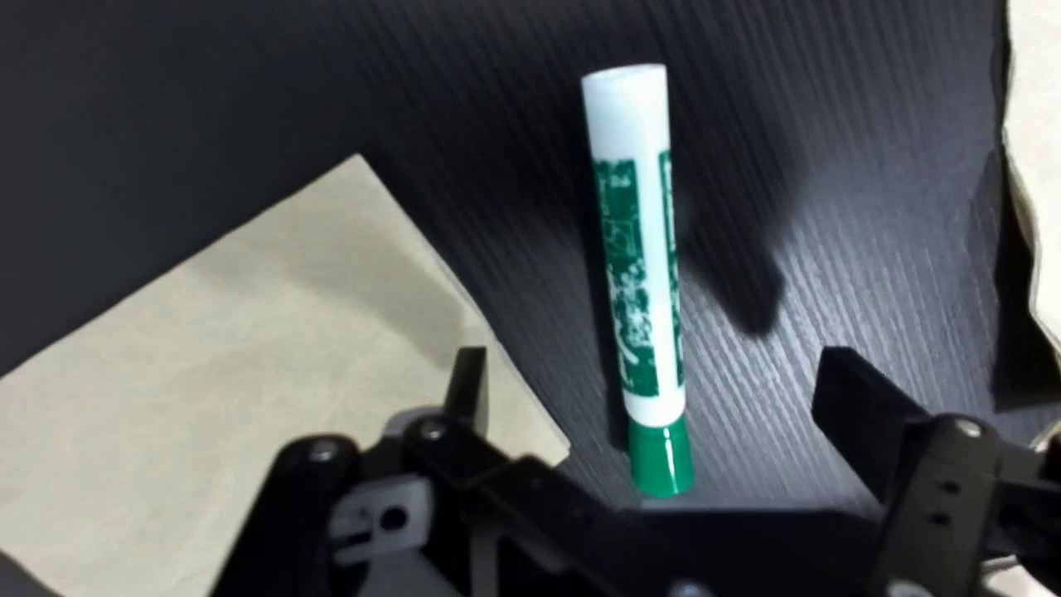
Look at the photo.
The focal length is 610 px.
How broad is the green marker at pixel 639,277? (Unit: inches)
approximately 0.7 in
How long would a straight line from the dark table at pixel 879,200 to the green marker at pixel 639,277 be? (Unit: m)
approximately 0.070 m
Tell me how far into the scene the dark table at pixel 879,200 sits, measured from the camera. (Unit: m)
approximately 0.162 m
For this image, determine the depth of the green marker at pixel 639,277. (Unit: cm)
approximately 14.8 cm
